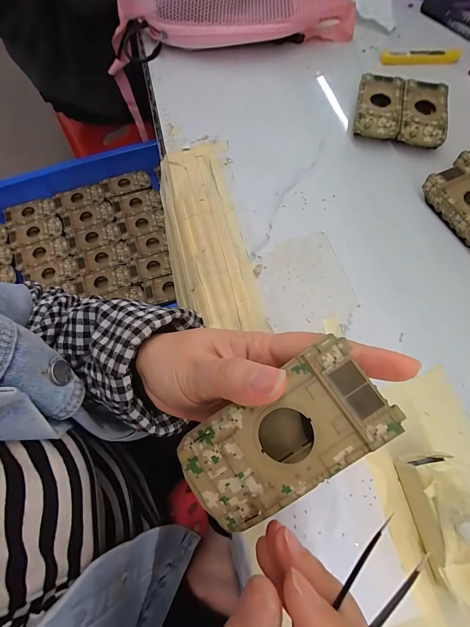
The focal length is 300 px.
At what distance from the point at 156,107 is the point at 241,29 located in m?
0.153

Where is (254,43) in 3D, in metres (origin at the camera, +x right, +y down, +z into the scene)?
(0.027, -0.372, 0.409)

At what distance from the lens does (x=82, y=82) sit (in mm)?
612

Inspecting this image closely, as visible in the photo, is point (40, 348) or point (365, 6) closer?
point (40, 348)

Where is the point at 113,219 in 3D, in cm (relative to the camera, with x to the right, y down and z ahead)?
(-24.1, -18.8, 59.0)

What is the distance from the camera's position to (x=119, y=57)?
1.736ft

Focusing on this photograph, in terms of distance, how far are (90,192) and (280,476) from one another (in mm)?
657

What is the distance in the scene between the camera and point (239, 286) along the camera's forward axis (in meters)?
0.287

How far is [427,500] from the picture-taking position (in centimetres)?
19.6

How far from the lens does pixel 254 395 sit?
124 mm

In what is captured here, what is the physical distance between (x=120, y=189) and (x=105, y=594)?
625 mm

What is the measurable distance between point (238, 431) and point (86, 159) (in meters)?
0.641

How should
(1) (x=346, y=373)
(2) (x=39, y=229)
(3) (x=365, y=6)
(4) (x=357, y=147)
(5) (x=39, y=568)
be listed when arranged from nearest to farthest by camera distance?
(1) (x=346, y=373) → (5) (x=39, y=568) → (4) (x=357, y=147) → (3) (x=365, y=6) → (2) (x=39, y=229)

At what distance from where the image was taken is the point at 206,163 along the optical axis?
353mm

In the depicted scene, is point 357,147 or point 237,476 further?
point 357,147

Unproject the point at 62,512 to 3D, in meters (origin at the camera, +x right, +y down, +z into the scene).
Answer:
(-0.105, 0.121, 0.180)

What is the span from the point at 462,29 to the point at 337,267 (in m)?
0.454

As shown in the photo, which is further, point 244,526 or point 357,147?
point 357,147

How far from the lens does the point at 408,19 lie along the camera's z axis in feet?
1.484

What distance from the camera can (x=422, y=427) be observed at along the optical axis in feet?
0.785

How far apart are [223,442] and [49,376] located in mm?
125

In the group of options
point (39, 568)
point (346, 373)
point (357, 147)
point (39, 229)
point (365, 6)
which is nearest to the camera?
point (346, 373)

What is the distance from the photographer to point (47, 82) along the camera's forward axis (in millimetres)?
657
